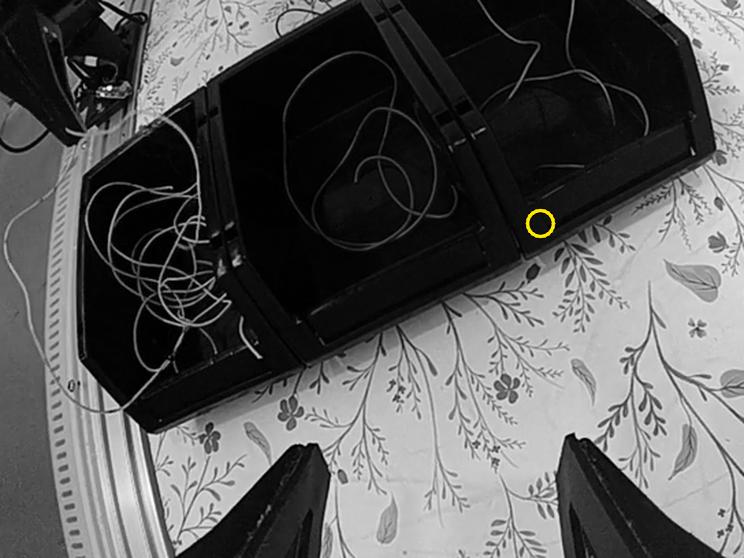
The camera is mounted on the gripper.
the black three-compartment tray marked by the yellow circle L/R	Right.
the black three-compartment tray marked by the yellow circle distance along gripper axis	129 mm.
